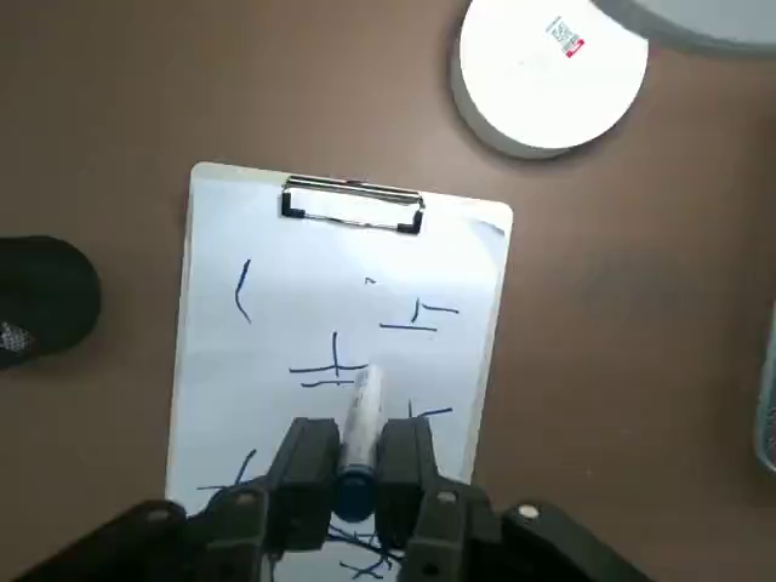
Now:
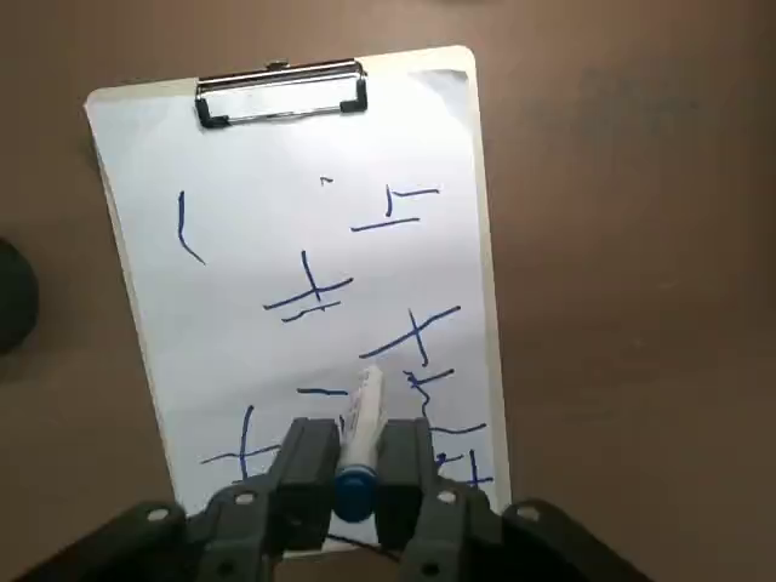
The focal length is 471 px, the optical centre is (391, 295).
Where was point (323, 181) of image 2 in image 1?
[367, 281]
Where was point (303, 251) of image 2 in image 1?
[335, 332]
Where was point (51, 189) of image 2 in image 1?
[140, 229]
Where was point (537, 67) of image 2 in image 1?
[561, 236]
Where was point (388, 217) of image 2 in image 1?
[412, 323]
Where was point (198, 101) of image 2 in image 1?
[284, 193]
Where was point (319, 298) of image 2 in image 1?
[337, 374]
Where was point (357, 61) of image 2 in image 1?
[420, 195]
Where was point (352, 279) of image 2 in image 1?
[368, 365]
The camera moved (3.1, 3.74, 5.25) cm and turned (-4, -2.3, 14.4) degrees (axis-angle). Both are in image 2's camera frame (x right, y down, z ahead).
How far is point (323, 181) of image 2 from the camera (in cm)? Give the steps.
Match in image 1: (367, 281)
Lens distortion: small
Without the rotation = (367, 281) rotated by (4, 2.3, -14.4) degrees = (379, 252)
Disparity in y = 252 - 181 = 71 px
Pixels from centre = 252 - 295 = -43 px
Depth = (focal length * move down - pixels from centre * move ahead) / disparity = (471 * 3.74 - (-43) * 5.25) / 71 = (1761.54 - (-225.75)) / 71 = 1987.29 / 71 = 28.0 cm
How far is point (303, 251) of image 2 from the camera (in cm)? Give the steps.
Match in image 1: (335, 332)
Lens distortion: small
Without the rotation = (335, 332) rotated by (4, 2.3, -14.4) degrees = (361, 310)
Disparity in y = 310 - 251 = 59 px
Pixels from centre = 310 - 295 = 15 px
Depth = (focal length * move down - pixels from centre * move ahead) / disparity = (471 * 3.74 - 15 * 5.25) / 59 = (1761.54 - 78.75) / 59 = 1682.79 / 59 = 28.5 cm
